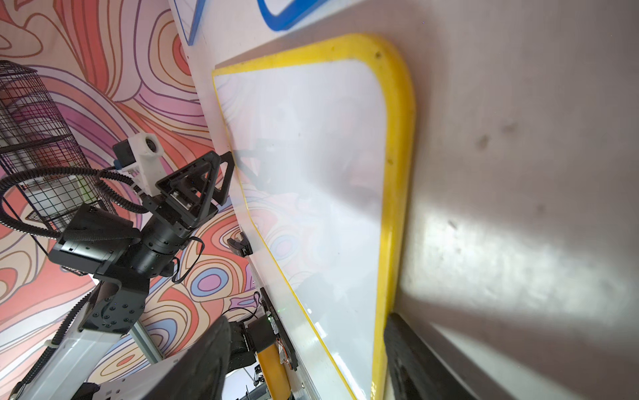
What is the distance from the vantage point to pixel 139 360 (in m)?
0.717

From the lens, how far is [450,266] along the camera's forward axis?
0.234 feet

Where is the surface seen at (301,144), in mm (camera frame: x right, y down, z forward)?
(-4, -28, 120)

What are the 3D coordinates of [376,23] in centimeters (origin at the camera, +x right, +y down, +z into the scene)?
(1.8, -4.3, 5.8)

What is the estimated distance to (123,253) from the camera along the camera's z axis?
306mm

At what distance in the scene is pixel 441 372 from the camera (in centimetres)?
6.3

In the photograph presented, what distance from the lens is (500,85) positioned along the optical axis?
0.143 ft

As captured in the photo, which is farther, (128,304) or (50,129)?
(50,129)

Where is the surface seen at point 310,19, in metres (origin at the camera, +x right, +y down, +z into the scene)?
(0.000, -0.057, 0.077)

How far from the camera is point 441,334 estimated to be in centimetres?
8.4

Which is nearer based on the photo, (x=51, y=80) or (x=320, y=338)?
(x=320, y=338)

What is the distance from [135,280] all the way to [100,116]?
1.432 ft

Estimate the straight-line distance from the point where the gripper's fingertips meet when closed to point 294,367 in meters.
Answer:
0.528

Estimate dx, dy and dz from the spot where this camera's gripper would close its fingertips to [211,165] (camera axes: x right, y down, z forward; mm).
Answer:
(-137, -95, 218)

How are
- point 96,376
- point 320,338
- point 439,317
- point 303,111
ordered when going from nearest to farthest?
point 439,317 < point 303,111 < point 320,338 < point 96,376

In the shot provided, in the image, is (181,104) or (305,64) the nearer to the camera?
(305,64)

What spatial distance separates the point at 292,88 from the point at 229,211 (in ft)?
2.208

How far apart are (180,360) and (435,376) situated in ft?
0.249

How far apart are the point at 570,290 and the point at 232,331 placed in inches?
22.30

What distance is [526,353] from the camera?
0.059 m

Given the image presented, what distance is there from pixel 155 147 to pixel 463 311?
0.383 m

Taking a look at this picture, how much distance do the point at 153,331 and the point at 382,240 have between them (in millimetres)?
910

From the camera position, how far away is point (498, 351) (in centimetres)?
6.6

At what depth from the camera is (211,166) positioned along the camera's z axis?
0.313 metres

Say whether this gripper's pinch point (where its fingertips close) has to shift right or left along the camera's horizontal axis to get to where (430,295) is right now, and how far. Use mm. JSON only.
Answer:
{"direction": "right", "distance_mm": 45}

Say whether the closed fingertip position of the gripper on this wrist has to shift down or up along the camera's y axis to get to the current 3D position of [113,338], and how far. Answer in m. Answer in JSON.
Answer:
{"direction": "down", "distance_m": 0.131}

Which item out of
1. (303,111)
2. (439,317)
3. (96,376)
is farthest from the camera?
(96,376)
